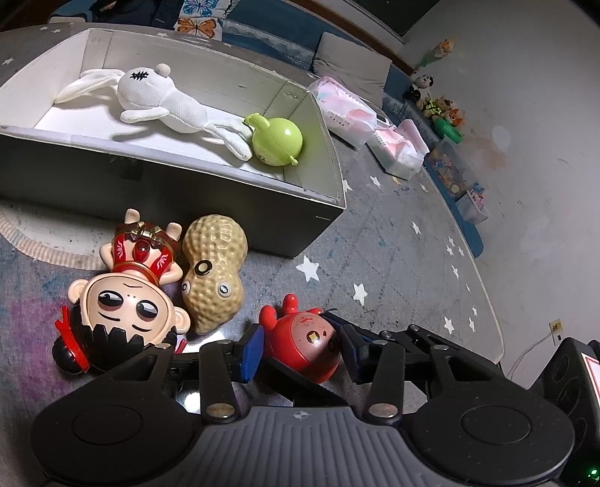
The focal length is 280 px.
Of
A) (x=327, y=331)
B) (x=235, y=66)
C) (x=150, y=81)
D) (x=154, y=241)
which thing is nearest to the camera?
(x=154, y=241)

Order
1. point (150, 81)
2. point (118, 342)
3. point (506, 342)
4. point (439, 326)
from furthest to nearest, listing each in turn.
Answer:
point (506, 342), point (439, 326), point (150, 81), point (118, 342)

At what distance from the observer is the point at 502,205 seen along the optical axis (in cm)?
160.8

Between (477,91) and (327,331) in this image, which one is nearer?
(327,331)

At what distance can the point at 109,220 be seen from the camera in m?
0.162

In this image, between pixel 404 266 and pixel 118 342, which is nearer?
pixel 118 342

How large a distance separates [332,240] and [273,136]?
4.64 inches

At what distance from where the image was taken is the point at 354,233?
30.9 centimetres

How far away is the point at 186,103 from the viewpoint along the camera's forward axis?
0.203 m

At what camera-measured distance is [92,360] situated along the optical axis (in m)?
0.094

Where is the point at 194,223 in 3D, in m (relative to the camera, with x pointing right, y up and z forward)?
(-0.065, 0.024, 0.159)

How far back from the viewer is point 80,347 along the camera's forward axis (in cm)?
9.1

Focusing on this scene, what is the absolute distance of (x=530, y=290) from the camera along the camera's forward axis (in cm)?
143.5

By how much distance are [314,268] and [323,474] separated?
0.691ft

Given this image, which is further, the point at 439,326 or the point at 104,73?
the point at 439,326

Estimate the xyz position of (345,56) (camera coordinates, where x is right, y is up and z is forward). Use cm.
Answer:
(29.5, 141.4, 149.5)

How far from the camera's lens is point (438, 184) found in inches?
63.93

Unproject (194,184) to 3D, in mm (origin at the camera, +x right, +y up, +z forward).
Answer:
(-61, 45, 145)

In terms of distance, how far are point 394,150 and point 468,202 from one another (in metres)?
1.518

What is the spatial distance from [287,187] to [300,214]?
25mm

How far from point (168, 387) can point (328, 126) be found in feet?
1.365

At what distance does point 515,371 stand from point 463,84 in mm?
2310

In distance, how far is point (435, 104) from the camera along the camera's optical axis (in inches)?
74.47
